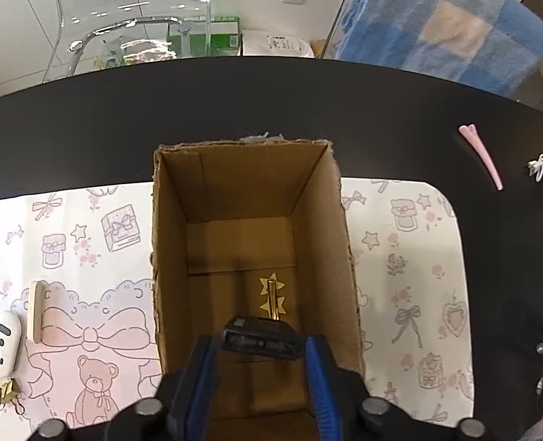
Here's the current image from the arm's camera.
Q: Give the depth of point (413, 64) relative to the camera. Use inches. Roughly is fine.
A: 23 in.
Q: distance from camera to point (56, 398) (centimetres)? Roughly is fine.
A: The camera is 24 cm from point (56, 398).
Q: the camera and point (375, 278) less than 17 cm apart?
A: no
